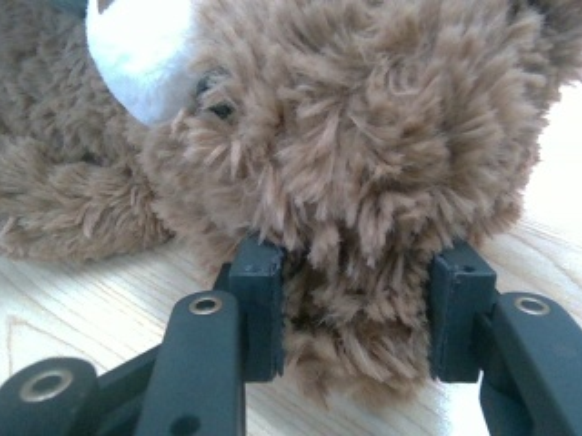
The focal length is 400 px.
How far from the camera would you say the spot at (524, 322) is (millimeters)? 61
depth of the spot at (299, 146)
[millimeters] 75
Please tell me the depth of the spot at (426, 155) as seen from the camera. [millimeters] 72
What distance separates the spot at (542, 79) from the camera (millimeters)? 75
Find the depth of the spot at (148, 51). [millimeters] 86
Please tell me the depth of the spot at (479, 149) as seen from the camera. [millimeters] 73
